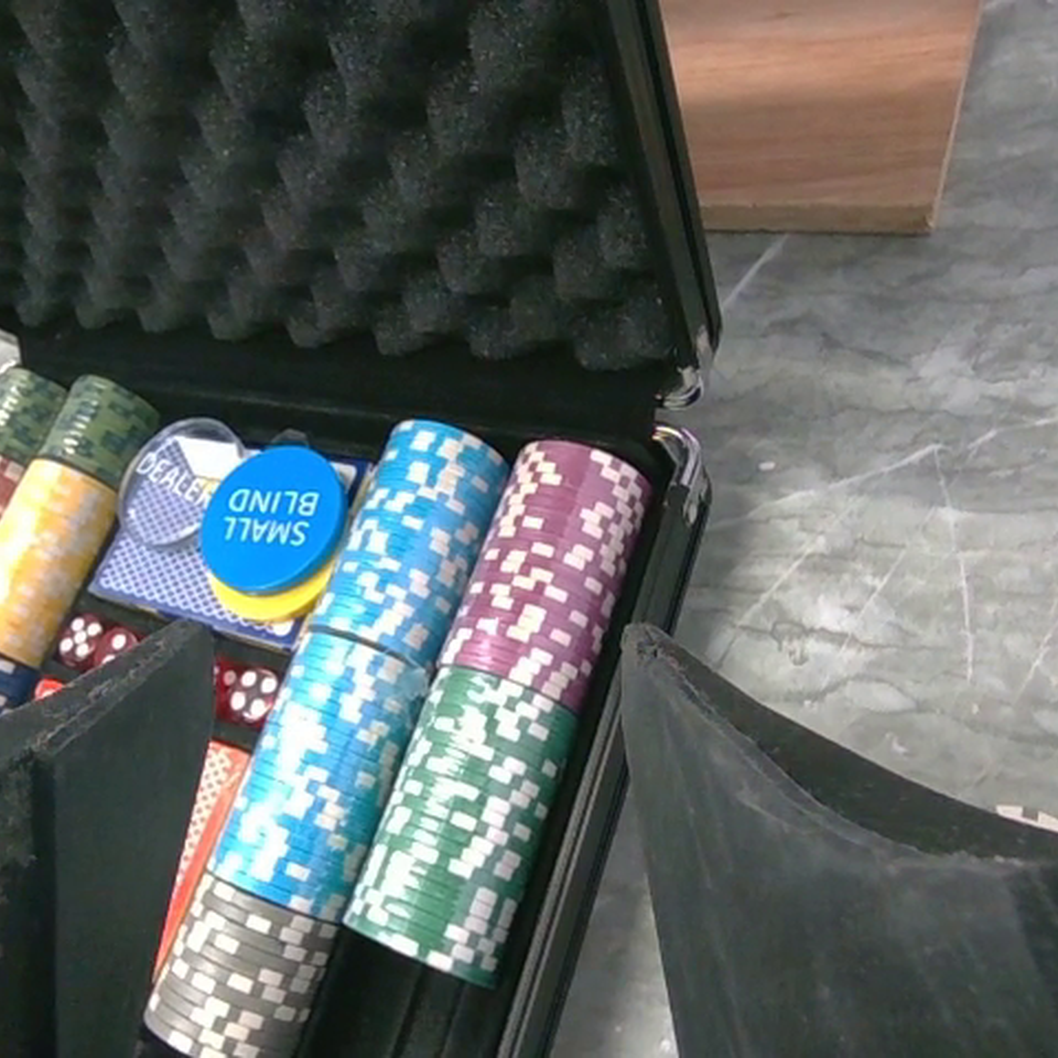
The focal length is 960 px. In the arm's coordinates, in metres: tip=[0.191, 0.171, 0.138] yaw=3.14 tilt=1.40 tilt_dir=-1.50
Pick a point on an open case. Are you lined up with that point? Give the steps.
Open case: at (270, 177)
Where the gripper would land if lowered straight down: (589, 793)
Gap right in the picture ≈ -0.055 m
Gap up in the picture ≈ 0.153 m
Picture right, in the arm's axes = (cos(yaw), sin(yaw)) = (cos(3.14), sin(3.14)) = (-1.000, 0.002)
Picture up, in the arm's axes = (-sin(yaw), cos(yaw)) = (-0.002, -1.000)
Move = gap right × picture right + gap up × picture up = -0.055 × (-1.000, 0.002) + 0.153 × (-0.002, -1.000) = (0.055, -0.153) m
Goal = tip + move = (0.191, 0.171) + (0.055, -0.153) = (0.246, 0.018) m
Length of the move = √(0.055² + (-0.153)²) = 0.163 m
Lined up (within 0.02 m)? 0.163 ≥ 0.02, so no
